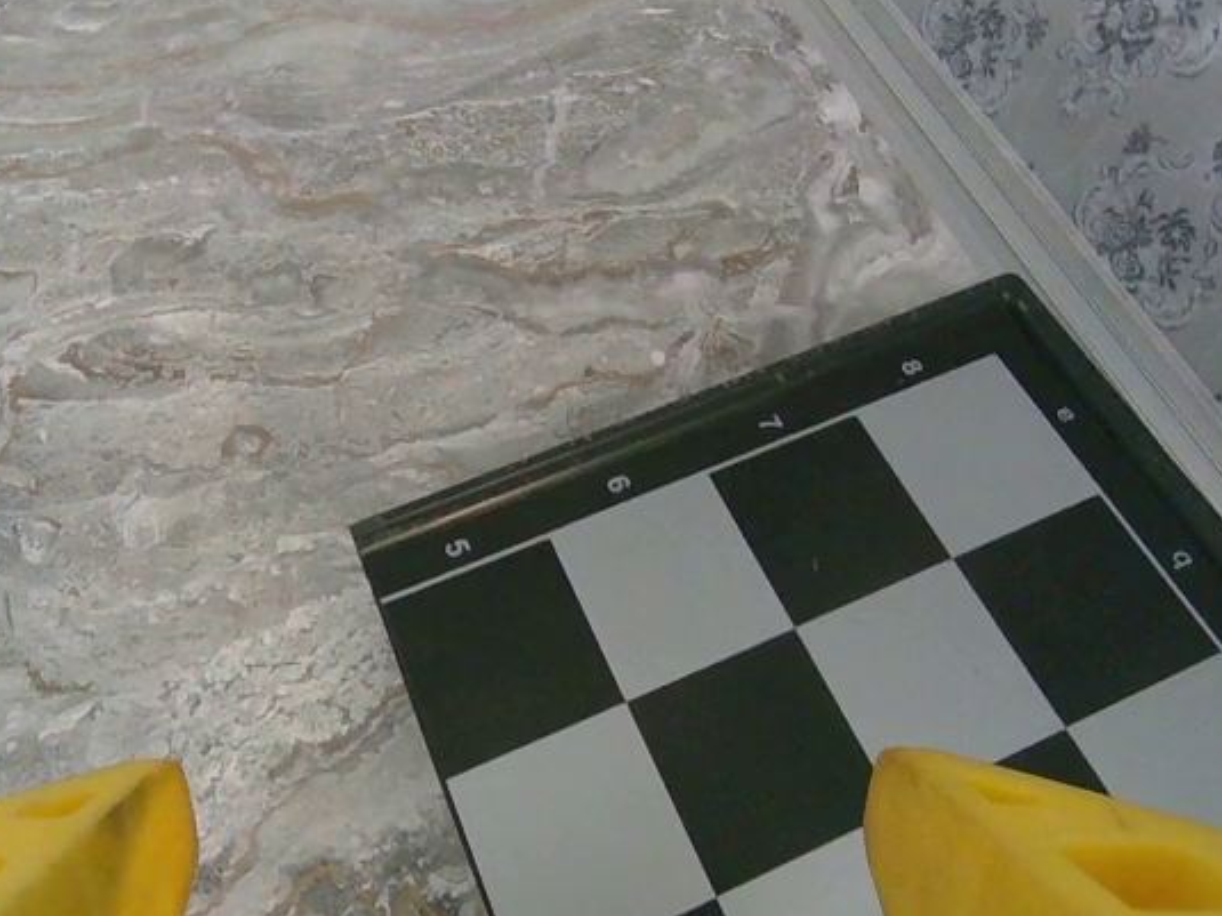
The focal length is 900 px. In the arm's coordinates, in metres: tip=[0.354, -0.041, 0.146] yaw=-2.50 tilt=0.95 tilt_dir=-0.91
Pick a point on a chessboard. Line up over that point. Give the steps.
Chessboard: pixel (816, 645)
Spot straight below the gripper: (548, 869)
Error right in the image ≈ 0.058 m
Error up in the image ≈ 0.042 m
Image right, in the arm's axes = (cos(yaw), sin(yaw)) = (cos(-2.50), sin(-2.50)) = (-0.801, -0.598)
Image up, in the arm's axes = (-sin(yaw), cos(yaw)) = (0.598, -0.801)
Move = error right · image right + error up · image up = 0.058 · (-0.801, -0.598) + 0.042 · (0.598, -0.801) = (-0.021, -0.068) m
New position = tip + move = (0.354, -0.041) + (-0.021, -0.068) = (0.333, -0.109) m
Length of the move = √((-0.021)² + (-0.068)²) = 0.071 m
Lined up already (within 0.02 m)? 0.071 ≥ 0.02, so no
